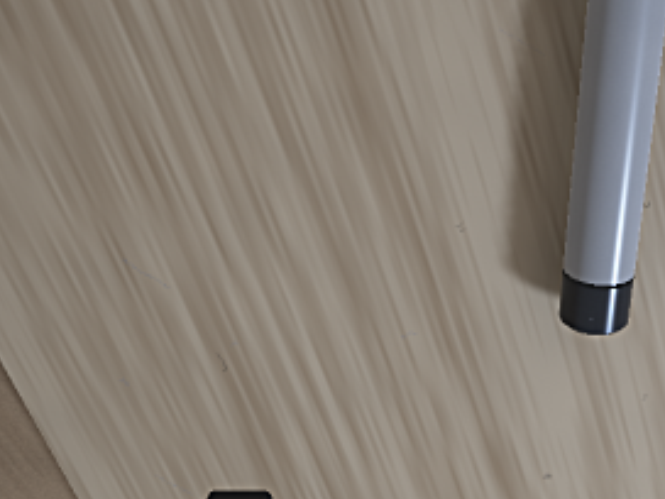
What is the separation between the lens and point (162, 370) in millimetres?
256

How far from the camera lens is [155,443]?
0.265 meters

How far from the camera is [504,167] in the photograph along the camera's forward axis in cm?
22.4

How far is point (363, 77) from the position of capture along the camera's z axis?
0.723 feet

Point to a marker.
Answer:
(624, 23)

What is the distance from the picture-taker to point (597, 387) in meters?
0.242

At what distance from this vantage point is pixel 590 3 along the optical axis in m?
0.197

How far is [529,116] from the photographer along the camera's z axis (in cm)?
21.8
